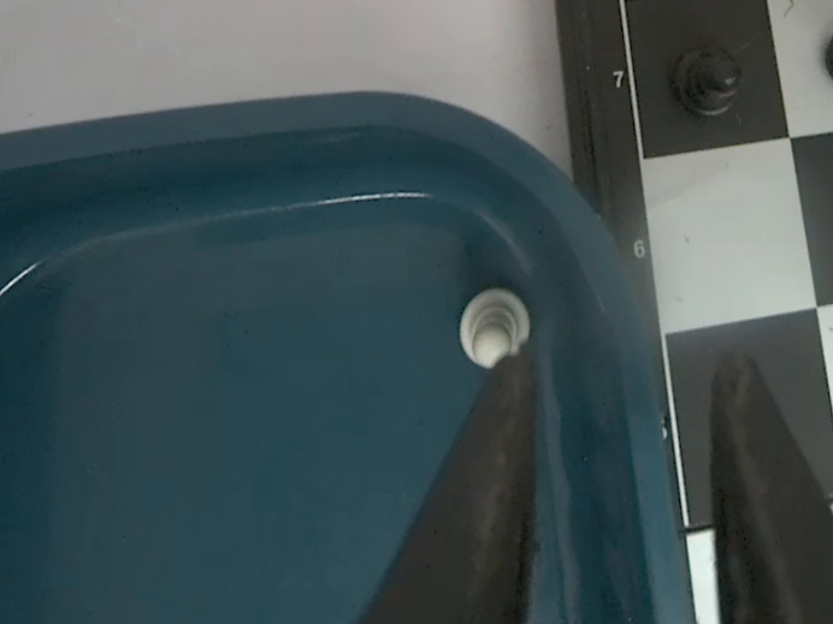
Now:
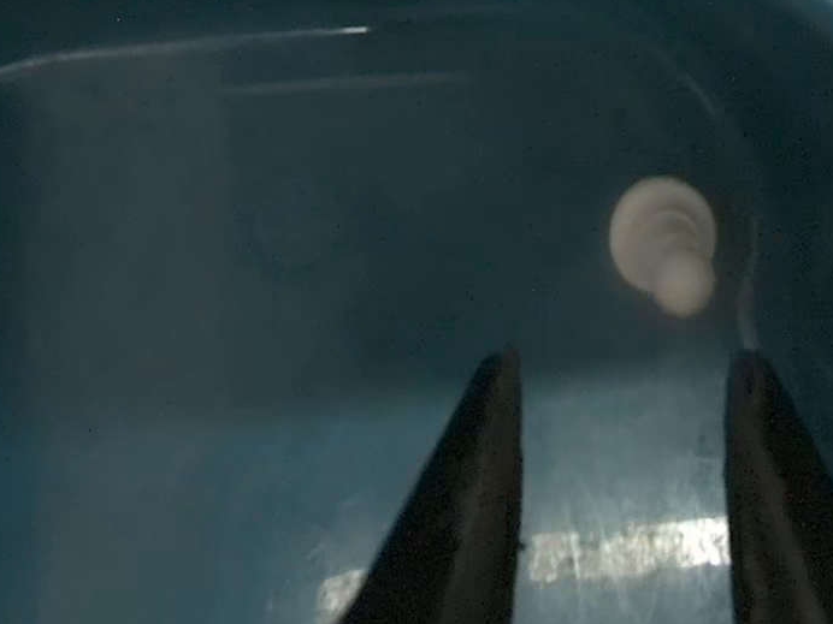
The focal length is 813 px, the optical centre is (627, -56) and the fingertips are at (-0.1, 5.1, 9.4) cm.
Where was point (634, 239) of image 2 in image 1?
[473, 329]
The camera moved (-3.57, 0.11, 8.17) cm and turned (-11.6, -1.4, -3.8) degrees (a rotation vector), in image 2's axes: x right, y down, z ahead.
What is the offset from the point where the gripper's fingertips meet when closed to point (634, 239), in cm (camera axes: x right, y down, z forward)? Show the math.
Same point in image 1: (473, 329)
Lens distortion: small
Corrected for the turn = (473, 329) rotated by (11.6, 1.4, 3.8) degrees = (485, 132)
Parallax in x = 485 − 634 = -149 px
Pixels from centre = 485 − 627 = -142 px
Depth = (focal length × move right − pixels from centre × move ahead) ÷ parallax = (813 × (-3.57) − (-142) × 8.17) ÷ (-149) = (-2902.41 − (-1160.14)) ÷ (-149) = -1742.27 ÷ (-149) = 11.7 cm
Right of the camera ≈ 0.1 cm
Down from the camera ≈ 4.0 cm
From the fingertips = (right, down, depth) − fingertips = (0.1, 4.0, 11.7) − (-0.1, 5.1, 9.4) = (0.2, -1.1, 2.3) cm
Between the fingers? no
